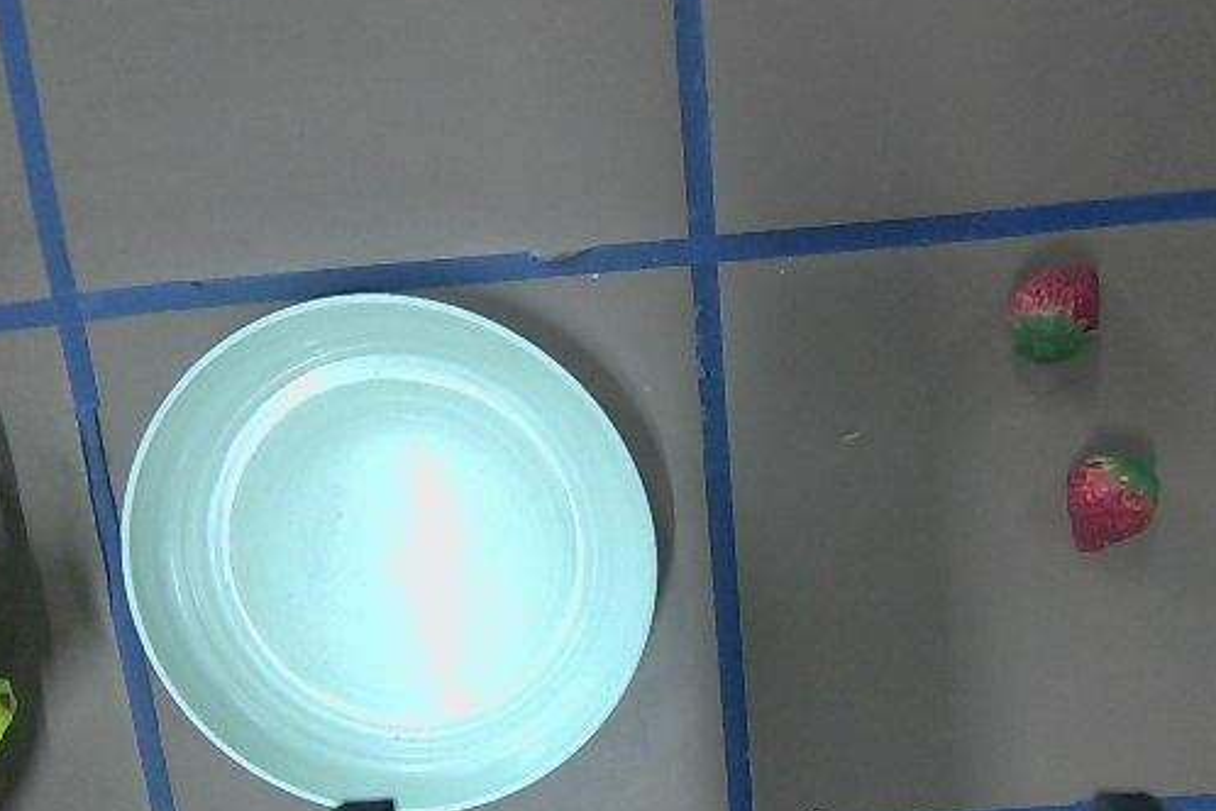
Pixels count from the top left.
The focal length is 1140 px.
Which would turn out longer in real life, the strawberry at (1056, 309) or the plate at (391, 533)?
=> The plate
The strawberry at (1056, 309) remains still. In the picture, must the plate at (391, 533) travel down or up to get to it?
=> Up
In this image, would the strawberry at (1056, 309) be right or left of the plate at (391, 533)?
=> Right
